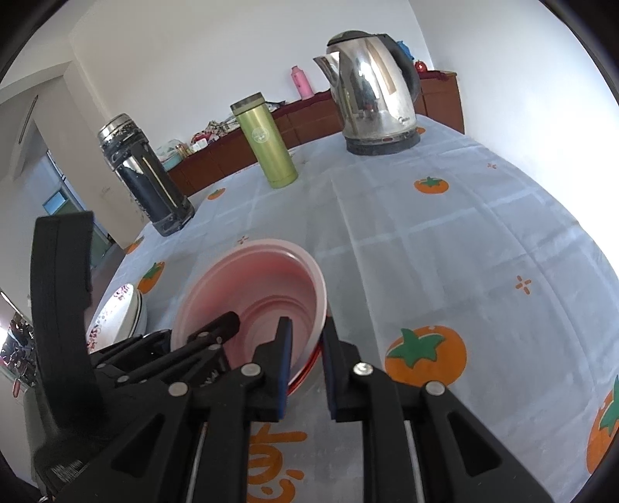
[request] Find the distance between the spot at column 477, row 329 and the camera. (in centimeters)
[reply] 14.3 centimeters from the camera.
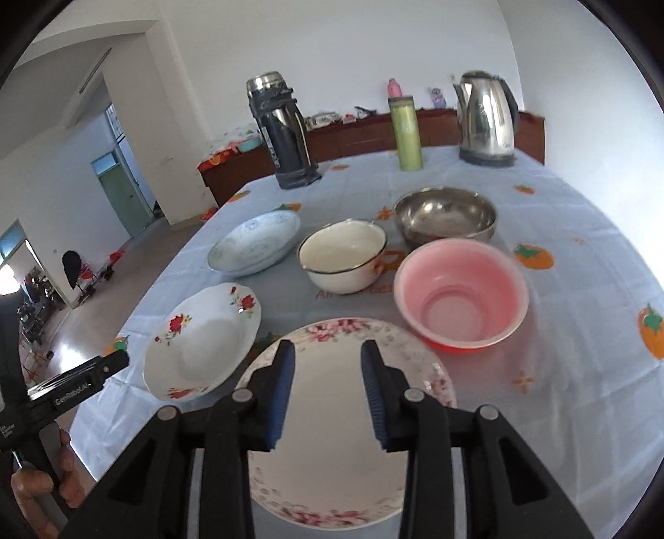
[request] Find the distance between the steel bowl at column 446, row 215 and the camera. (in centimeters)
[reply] 29.3 centimeters from the camera.
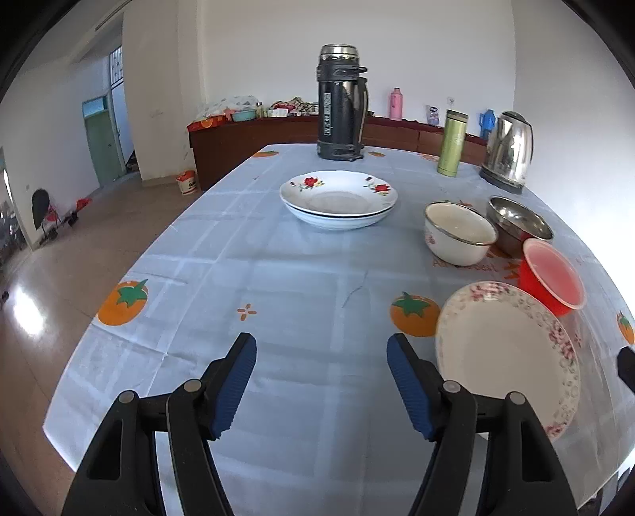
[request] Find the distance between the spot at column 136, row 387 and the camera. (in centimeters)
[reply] 15.7 centimeters from the camera.
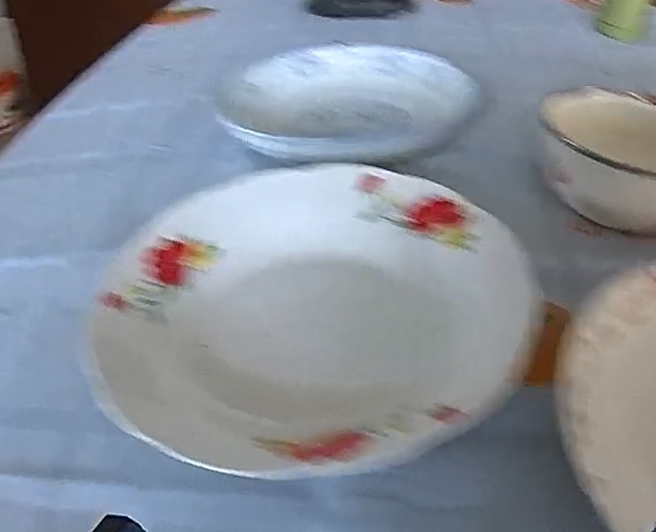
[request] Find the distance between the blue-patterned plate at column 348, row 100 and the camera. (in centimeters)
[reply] 43.2 centimeters from the camera.
